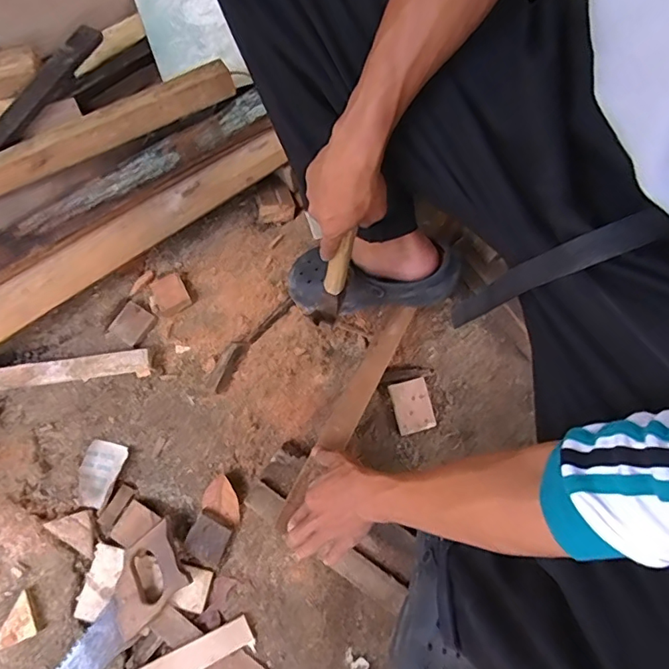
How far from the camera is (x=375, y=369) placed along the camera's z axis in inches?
28.50

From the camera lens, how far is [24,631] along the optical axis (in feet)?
2.291

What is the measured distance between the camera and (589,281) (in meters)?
0.410

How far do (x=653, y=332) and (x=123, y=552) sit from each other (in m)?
0.725

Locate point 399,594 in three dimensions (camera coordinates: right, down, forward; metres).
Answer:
(0.089, 0.359, 0.693)

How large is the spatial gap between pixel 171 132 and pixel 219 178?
0.101 metres

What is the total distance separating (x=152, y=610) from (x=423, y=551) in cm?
38.9

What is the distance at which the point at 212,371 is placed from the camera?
787 mm

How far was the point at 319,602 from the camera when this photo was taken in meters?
0.732

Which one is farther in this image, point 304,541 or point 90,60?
point 90,60

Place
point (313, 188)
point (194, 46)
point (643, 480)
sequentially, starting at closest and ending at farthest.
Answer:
point (643, 480) < point (313, 188) < point (194, 46)

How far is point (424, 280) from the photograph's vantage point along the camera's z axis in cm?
69.2

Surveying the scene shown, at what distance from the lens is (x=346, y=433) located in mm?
692

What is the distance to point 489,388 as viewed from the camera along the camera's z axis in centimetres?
80.3

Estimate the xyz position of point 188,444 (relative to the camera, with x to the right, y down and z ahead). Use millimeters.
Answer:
(-227, 171, 784)

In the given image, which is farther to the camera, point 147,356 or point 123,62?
point 123,62

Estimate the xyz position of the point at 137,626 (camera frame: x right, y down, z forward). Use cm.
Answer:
(-27.6, 40.7, 70.1)

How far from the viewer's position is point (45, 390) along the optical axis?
0.793 meters

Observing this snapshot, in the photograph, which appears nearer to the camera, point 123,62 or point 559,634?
point 559,634

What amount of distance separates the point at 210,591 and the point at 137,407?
0.979 feet

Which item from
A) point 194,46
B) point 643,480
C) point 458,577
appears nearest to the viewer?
point 643,480

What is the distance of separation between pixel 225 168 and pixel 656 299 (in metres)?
0.664

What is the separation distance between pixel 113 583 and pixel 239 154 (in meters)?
0.691
